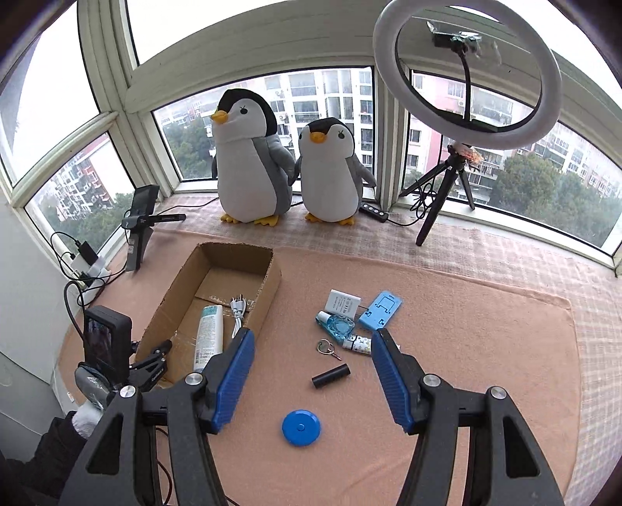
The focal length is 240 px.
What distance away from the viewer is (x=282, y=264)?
444mm

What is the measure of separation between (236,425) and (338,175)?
44.1 cm

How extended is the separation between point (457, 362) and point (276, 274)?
314mm

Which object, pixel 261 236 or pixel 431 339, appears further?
pixel 261 236

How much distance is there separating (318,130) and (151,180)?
583 mm

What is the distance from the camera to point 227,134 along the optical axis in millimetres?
373

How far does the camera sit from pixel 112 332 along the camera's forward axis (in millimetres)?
191

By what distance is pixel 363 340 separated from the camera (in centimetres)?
31.7

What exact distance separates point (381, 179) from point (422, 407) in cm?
46.4

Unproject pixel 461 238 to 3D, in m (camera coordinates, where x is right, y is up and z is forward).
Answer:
(0.303, 0.058, 0.416)

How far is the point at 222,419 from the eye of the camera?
63 mm

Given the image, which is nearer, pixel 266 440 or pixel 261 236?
pixel 266 440

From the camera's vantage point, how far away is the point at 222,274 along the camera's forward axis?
0.434 meters

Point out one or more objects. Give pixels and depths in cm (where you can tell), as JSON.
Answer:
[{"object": "key ring", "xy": [325, 347]}, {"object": "blue phone stand", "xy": [380, 311], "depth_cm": 33.8}, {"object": "blue round tape measure", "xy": [301, 427], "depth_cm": 25.4}, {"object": "black stand", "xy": [138, 234], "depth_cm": 45.7}, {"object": "box", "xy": [268, 288], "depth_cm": 35.7}, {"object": "white battery pack", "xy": [343, 303], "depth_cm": 34.6}]

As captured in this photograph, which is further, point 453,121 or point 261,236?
point 261,236

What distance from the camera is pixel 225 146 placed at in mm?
395

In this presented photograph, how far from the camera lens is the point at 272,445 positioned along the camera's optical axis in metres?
0.250

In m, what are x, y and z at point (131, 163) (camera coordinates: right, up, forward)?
(-0.550, 0.315, 0.527)
